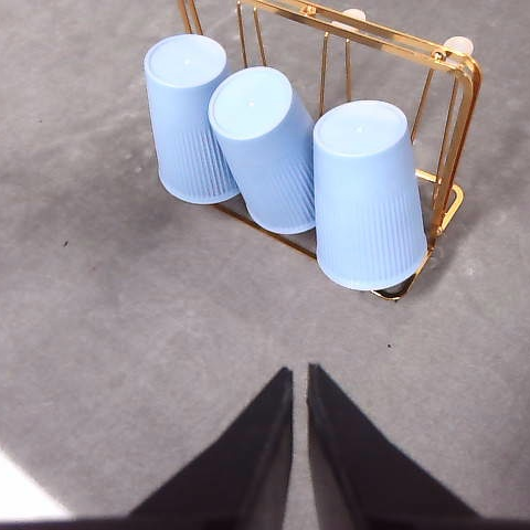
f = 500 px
Q: How much length does the light blue ribbed cup located at <371, 242> have?
a) 123 mm
b) 239 mm
A: a
